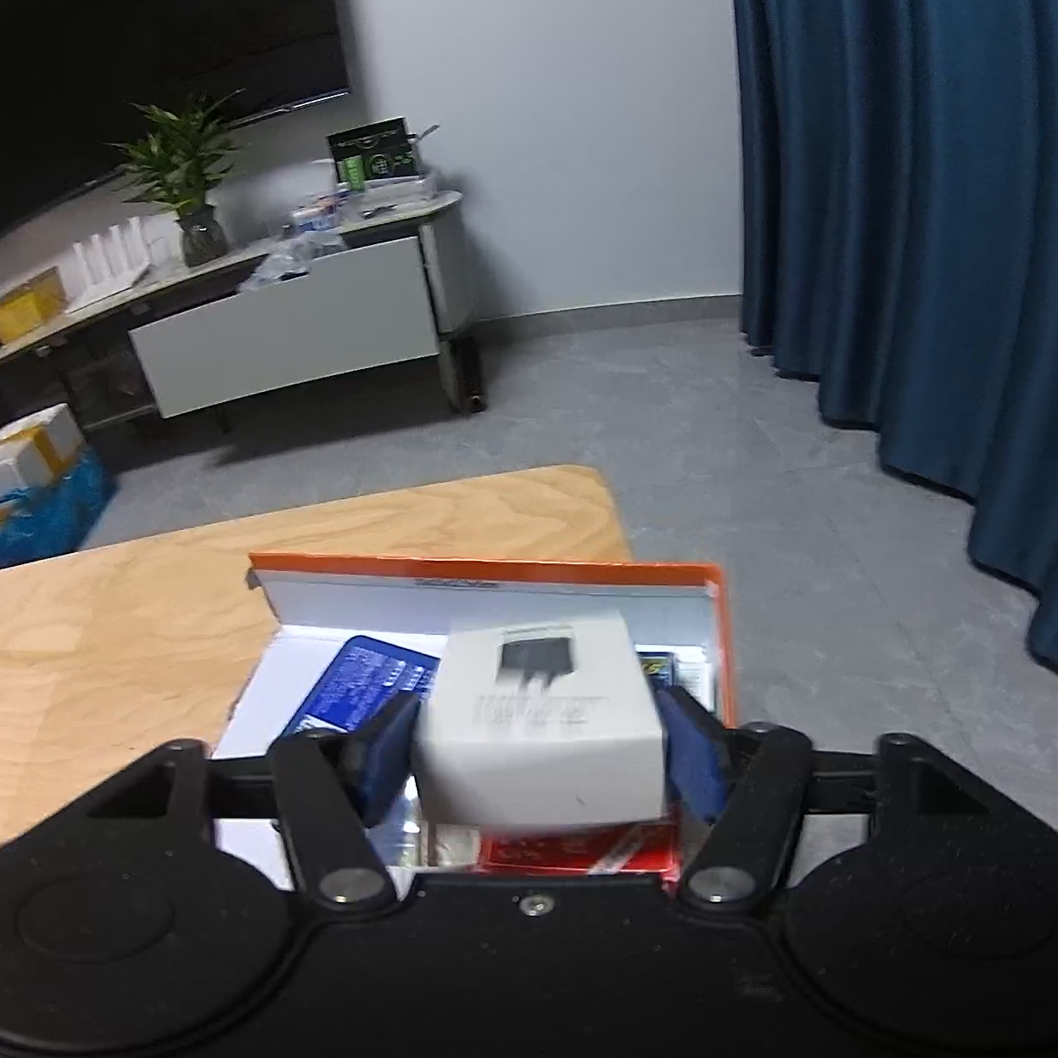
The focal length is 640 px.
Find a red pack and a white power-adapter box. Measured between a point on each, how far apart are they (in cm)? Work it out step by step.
Red pack: at (576, 851), depth ≈ 14.9 cm
White power-adapter box: at (542, 724), depth ≈ 11.4 cm
Difference across the image ≈ 4.5 cm
Depth difference = 14.9 − 11.4 = 3.5 cm
Distance = √(difference across the image² + depth difference²) = √(4.5² + 3.5²) = 5.7 cm
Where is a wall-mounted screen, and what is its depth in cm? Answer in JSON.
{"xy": [109, 100], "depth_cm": 92.4}
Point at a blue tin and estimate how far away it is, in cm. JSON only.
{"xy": [364, 685], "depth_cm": 23.7}
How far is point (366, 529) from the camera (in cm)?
38.0
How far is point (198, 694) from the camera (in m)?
0.289
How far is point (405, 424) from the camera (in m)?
1.303
